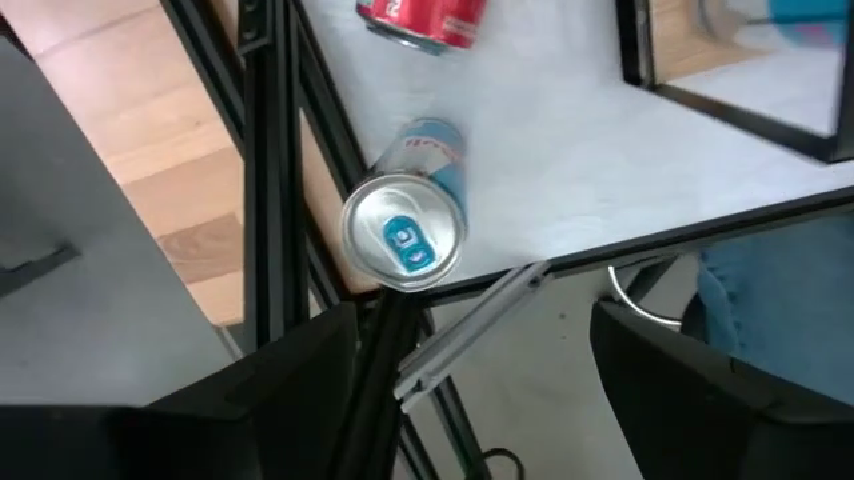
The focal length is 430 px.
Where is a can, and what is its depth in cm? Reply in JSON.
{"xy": [431, 26], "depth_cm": 20.6}
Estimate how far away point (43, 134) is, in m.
1.238
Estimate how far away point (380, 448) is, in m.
0.214
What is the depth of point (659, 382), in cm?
7.7
